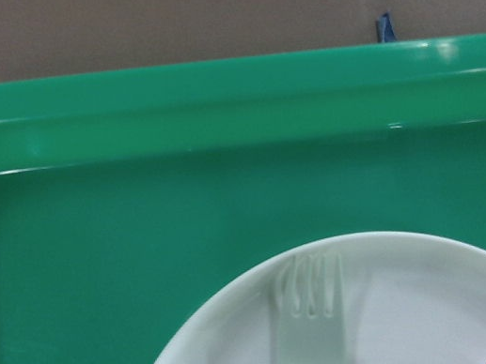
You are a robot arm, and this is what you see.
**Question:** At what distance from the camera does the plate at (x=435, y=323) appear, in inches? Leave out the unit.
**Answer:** 6.3

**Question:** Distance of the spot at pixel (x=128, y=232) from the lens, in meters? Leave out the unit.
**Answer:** 0.173

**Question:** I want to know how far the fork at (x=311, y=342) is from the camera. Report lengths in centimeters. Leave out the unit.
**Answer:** 15.8

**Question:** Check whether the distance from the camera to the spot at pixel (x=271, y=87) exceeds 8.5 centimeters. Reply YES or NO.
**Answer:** YES

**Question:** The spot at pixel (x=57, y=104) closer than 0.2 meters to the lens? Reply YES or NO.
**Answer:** YES

